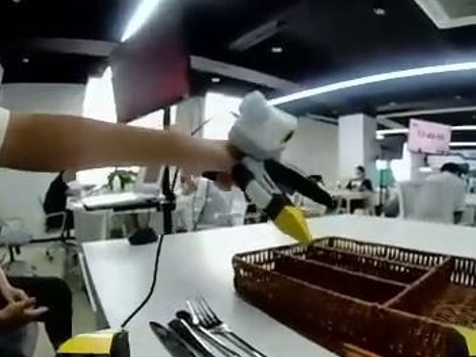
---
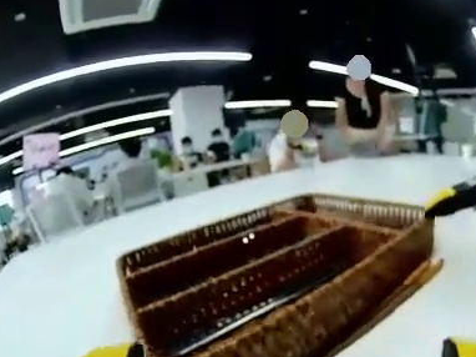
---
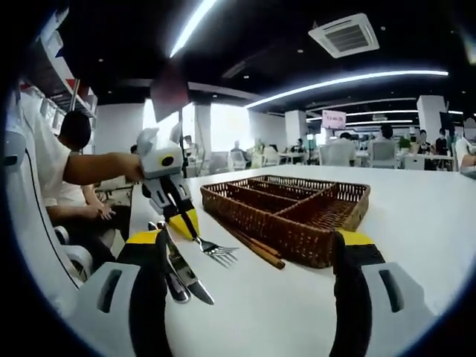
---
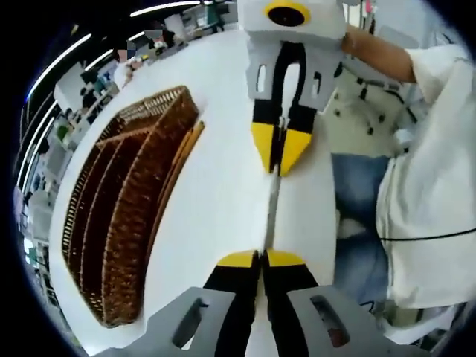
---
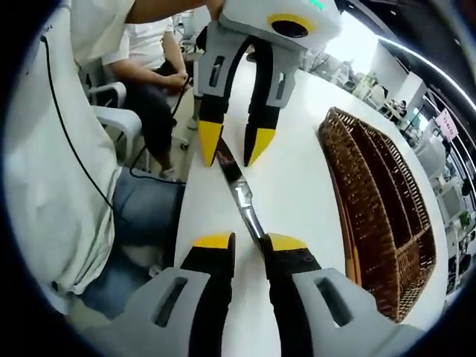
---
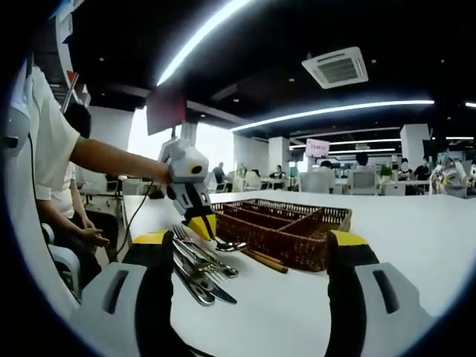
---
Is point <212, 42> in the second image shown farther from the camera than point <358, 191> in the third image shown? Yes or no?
yes
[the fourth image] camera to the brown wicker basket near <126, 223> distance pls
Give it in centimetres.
12
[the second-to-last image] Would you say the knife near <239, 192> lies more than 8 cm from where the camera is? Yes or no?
yes
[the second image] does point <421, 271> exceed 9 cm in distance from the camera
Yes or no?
yes
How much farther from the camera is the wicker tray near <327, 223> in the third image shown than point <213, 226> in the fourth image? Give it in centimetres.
10
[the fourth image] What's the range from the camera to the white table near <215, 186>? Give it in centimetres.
16
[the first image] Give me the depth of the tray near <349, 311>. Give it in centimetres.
24
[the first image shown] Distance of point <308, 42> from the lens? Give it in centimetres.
353
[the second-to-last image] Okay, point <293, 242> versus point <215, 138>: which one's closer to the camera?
point <293, 242>
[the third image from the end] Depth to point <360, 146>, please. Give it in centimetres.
99
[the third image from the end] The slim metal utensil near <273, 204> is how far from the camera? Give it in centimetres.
14
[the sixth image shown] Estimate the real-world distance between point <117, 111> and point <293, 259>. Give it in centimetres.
495
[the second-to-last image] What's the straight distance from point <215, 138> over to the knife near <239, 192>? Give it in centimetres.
5
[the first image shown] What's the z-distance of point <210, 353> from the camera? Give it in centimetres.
24
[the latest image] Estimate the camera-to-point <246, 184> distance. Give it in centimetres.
407
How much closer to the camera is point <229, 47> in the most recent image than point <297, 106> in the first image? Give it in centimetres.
386
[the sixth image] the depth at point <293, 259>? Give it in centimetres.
21
